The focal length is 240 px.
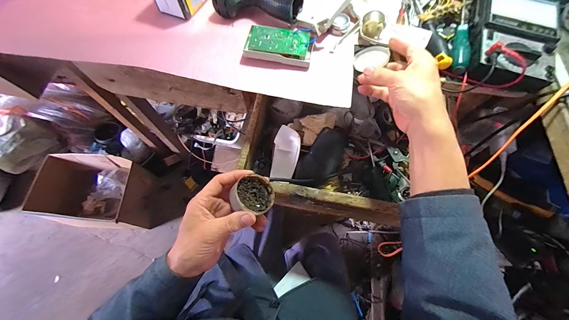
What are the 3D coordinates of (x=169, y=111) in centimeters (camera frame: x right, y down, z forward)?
(-48.2, -20.4, 100.3)

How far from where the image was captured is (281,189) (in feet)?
1.364

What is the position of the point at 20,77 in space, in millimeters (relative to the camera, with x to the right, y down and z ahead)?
(-611, -191, 555)

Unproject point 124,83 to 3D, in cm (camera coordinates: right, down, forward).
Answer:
(-39.1, -18.7, 58.5)

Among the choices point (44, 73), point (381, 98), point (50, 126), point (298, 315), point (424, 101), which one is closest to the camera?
point (424, 101)

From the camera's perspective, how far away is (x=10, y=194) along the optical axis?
1.034 m

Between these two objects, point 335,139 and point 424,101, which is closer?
point 424,101

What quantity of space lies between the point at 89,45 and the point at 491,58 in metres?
0.819

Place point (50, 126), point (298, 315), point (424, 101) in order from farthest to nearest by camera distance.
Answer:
point (50, 126) > point (298, 315) > point (424, 101)

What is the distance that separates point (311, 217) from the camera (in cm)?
113.1

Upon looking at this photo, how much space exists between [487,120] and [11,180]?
1650 mm

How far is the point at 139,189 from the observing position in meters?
1.047

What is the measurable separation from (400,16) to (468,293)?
440 millimetres

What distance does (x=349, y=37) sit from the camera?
0.428 m

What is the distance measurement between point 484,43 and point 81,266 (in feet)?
4.772

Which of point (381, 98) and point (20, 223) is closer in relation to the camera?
point (381, 98)

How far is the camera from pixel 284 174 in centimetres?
48.6

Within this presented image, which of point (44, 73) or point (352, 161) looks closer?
point (352, 161)

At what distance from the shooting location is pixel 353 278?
3.292ft

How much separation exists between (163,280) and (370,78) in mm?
393

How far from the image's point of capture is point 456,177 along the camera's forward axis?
0.913 ft

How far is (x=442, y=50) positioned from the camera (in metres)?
0.383

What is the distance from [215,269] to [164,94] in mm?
454
